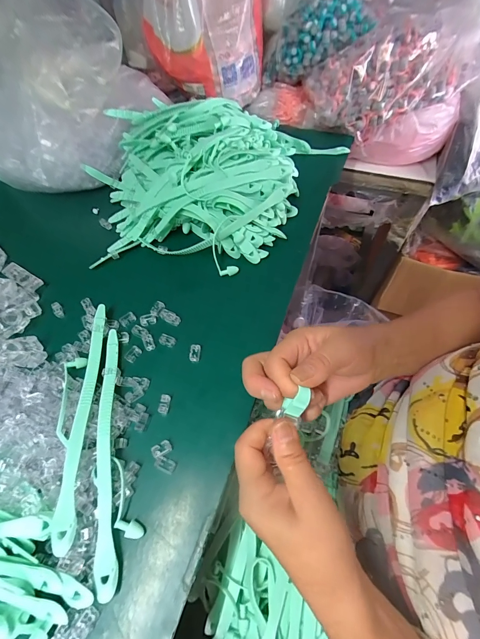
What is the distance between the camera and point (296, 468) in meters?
0.21

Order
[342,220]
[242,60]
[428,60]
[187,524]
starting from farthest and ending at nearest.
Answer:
[342,220]
[242,60]
[428,60]
[187,524]

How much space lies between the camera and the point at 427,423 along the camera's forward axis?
0.26m

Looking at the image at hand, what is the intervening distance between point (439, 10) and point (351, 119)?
0.20 metres

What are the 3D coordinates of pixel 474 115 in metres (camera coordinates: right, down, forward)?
(0.424, -0.370, 0.554)

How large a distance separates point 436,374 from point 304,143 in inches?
16.94

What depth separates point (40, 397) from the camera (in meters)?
0.30

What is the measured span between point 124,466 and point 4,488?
9.2 cm

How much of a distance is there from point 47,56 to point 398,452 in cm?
60.1

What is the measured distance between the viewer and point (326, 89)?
547 mm

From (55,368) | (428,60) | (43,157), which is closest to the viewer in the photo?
(55,368)

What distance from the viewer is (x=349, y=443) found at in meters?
0.34

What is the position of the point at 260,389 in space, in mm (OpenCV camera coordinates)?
(15, 51, 222)

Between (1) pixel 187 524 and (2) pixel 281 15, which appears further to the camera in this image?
(2) pixel 281 15

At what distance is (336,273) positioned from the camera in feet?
3.93

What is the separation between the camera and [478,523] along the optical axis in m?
0.20

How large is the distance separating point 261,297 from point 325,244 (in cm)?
99.1

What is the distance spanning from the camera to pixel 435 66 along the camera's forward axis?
1.647ft

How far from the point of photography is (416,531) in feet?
0.76

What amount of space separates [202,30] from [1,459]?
654 mm

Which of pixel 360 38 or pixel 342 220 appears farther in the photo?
pixel 342 220

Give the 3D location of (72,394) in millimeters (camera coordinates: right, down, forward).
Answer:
(-167, 74, 304)

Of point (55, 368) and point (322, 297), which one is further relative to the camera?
point (322, 297)
